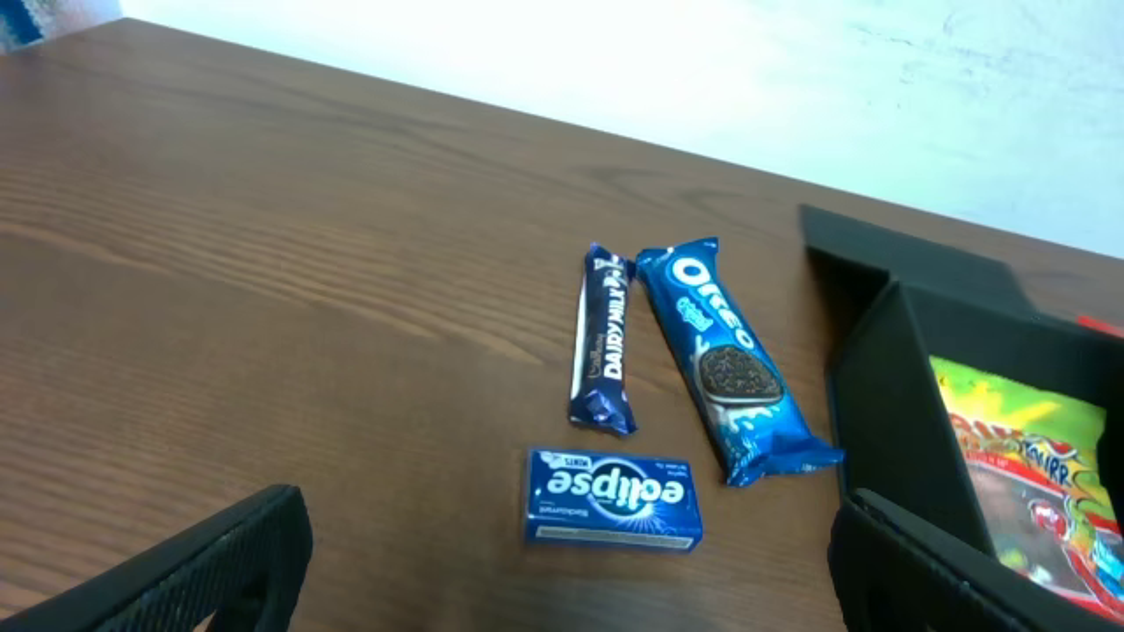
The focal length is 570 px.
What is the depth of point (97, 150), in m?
0.41
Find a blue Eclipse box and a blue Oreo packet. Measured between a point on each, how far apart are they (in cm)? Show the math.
Blue Eclipse box: at (606, 499), depth: about 24.6 cm
Blue Oreo packet: at (766, 445), depth: about 27.0 cm
Difference across the image: about 8.0 cm
Depth difference = 27.0 - 24.6 = 2.4 cm
Total distance = sqrt(difference across the image^2 + depth difference^2) = sqrt(8.0^2 + 2.4^2) = 8.4 cm
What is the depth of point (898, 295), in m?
0.31
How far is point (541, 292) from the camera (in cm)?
37.8
